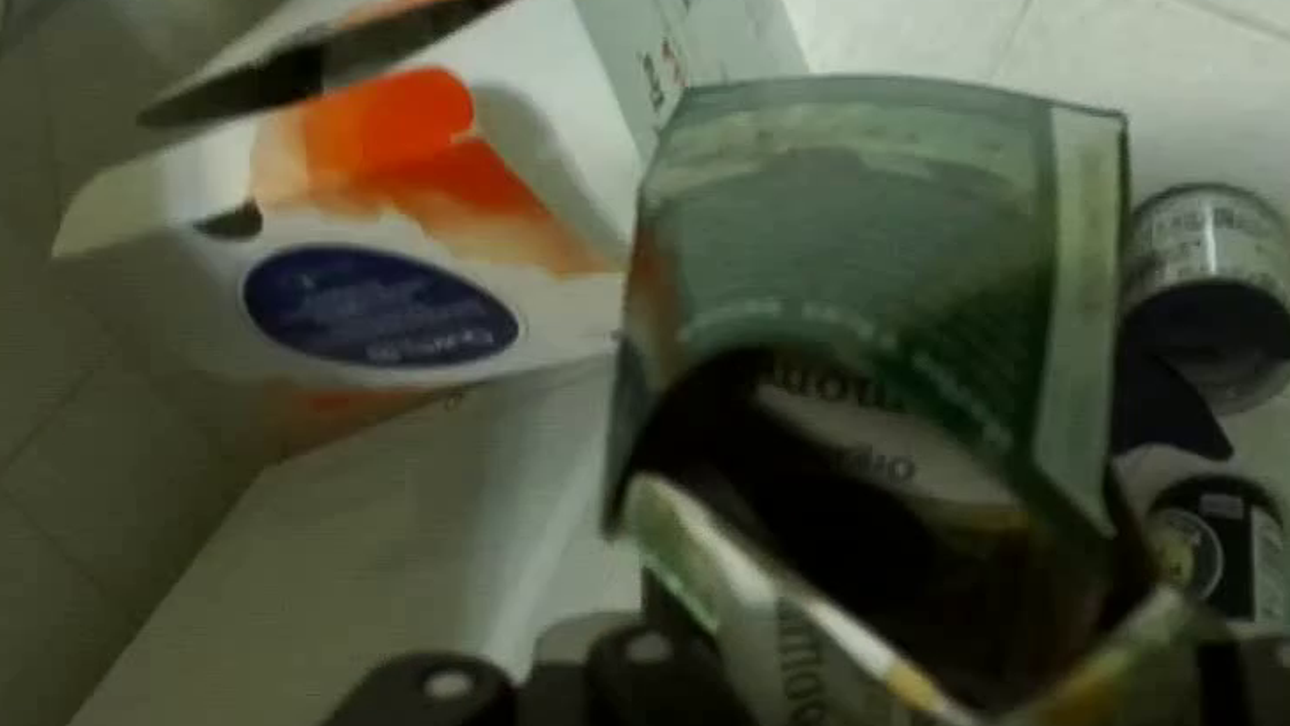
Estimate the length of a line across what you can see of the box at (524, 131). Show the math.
True size ≈ 20.9 cm
Opposite edges: (94, 300), (790, 27)
Size in pixels = √((790 − 94)² + (300 − 27)²) = 748 px
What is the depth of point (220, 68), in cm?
31.9
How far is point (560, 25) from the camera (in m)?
0.280
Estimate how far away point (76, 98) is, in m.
0.503
